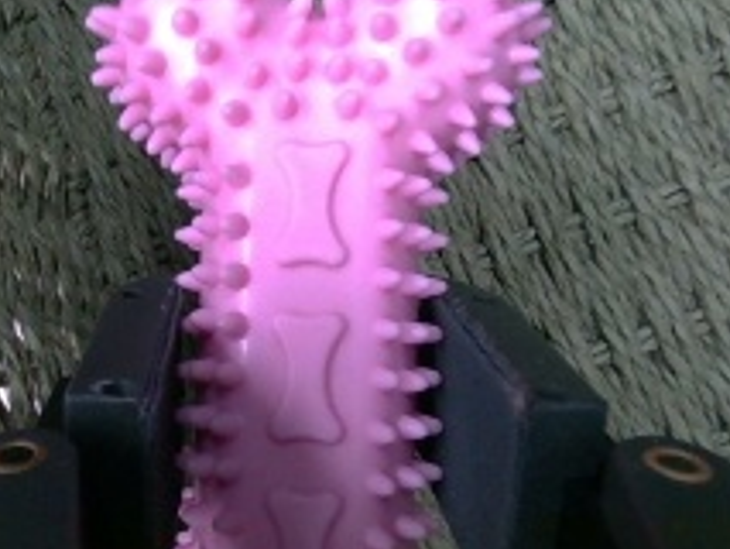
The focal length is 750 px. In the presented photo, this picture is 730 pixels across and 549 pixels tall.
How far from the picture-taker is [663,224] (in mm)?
171

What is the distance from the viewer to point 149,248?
17.2 cm

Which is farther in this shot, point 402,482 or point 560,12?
point 560,12

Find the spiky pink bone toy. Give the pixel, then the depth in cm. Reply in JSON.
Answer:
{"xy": [306, 293], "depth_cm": 7.5}

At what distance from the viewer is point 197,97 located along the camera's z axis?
0.248 feet

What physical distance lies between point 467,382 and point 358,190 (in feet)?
0.075

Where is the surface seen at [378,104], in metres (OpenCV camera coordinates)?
(0.001, -0.017, 0.077)

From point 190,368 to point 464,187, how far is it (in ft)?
0.352

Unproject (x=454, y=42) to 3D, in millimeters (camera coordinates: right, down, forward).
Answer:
(9, -23, 78)

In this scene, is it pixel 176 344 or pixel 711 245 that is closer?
pixel 176 344

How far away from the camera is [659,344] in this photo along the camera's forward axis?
0.558 ft

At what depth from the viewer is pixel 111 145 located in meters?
0.172

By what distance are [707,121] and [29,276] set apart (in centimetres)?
14.4

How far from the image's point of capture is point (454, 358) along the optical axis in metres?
0.084

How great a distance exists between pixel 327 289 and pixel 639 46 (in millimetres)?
127

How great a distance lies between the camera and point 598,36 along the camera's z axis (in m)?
0.173

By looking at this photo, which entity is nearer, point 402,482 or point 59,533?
point 59,533

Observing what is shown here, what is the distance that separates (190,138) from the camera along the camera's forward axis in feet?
0.249
